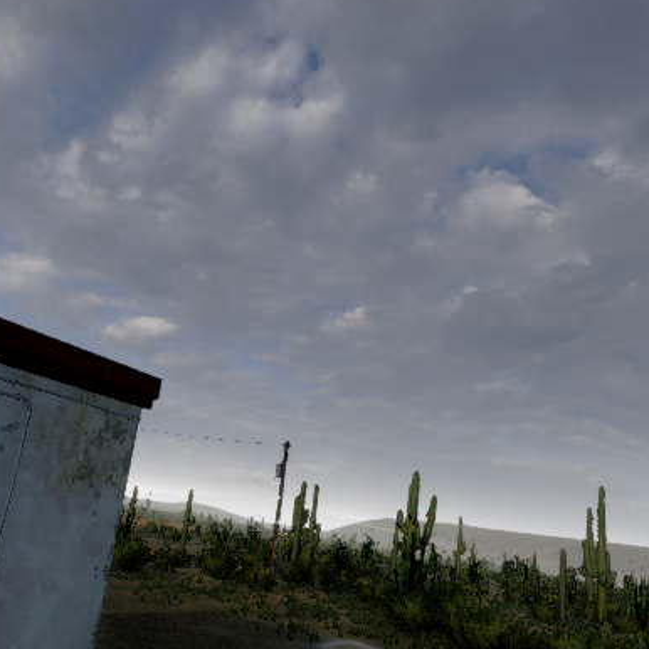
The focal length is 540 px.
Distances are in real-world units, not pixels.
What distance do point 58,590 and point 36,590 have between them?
0.56ft

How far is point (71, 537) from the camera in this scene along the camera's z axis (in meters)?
3.46

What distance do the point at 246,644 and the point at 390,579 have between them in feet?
133

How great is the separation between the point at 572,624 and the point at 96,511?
43.8 meters

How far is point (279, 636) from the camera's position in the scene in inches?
676

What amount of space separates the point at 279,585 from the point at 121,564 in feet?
31.4

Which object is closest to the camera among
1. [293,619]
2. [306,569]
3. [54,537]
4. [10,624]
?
[10,624]

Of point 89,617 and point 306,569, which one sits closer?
point 89,617

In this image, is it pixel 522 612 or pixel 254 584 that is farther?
pixel 522 612

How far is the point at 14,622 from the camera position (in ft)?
9.94

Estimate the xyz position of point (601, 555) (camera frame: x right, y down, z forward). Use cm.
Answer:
(1939, 1686, 3996)

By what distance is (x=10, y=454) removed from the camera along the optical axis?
3.16 meters

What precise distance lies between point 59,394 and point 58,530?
0.95m

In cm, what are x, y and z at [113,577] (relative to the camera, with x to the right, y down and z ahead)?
(-964, 1167, 2238)

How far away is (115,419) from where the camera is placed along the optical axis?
391 centimetres

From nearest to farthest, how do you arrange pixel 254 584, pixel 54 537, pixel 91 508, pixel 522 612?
pixel 54 537 < pixel 91 508 < pixel 254 584 < pixel 522 612

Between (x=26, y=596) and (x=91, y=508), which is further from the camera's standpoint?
(x=91, y=508)

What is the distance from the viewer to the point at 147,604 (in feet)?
60.1

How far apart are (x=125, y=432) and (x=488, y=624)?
19868 millimetres

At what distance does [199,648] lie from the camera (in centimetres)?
1328

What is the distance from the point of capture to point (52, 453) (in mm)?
3416

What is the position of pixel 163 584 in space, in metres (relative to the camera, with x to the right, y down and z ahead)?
(-7.61, 12.42, 23.47)

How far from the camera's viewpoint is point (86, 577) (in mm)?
3526
